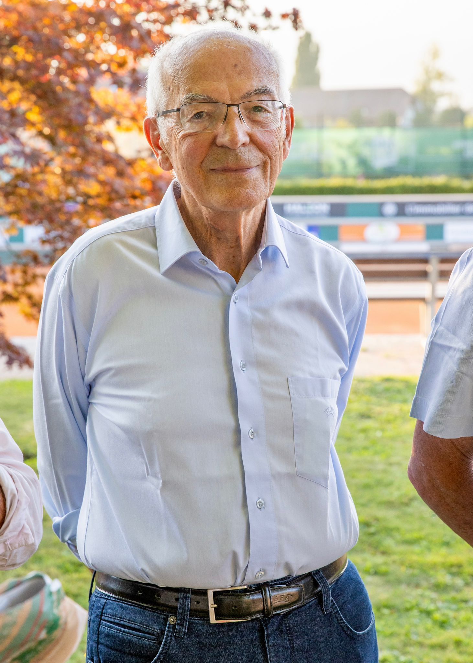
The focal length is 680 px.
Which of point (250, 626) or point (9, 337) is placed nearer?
point (250, 626)

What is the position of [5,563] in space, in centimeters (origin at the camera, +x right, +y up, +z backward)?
(-46, -47, -136)

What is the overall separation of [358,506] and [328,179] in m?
12.0

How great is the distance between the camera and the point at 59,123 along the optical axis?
385cm

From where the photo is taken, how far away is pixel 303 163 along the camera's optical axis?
15.6m

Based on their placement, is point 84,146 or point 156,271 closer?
point 156,271

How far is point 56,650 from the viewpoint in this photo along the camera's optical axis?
1.55m

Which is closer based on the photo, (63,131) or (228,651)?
(228,651)

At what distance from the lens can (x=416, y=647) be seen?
3332 mm

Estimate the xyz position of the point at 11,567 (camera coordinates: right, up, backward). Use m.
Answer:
(-0.46, -0.48, -1.37)

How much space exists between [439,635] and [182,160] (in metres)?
2.88

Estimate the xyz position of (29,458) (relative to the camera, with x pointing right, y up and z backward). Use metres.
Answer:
(-1.64, -1.01, -5.36)

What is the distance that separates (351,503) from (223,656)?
49 centimetres

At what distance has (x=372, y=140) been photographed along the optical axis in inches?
599

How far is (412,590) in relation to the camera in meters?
3.80

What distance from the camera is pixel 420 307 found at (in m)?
11.7

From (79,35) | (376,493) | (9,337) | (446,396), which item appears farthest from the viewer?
(9,337)

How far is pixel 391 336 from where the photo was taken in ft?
31.7

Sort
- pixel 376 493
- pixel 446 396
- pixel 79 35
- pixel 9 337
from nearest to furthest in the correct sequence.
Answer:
pixel 446 396 → pixel 79 35 → pixel 376 493 → pixel 9 337

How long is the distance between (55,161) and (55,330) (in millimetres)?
2837

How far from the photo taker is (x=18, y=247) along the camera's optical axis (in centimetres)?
884

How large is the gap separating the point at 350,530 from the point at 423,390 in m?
0.45

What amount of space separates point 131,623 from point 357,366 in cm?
726
